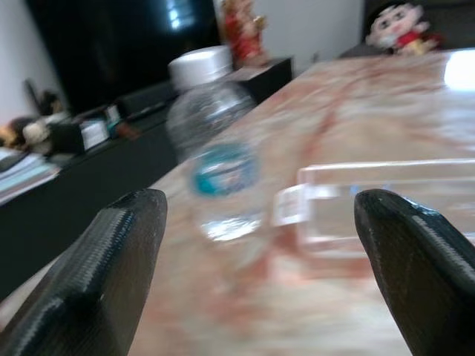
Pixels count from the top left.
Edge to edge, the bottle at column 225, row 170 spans 48 mm.
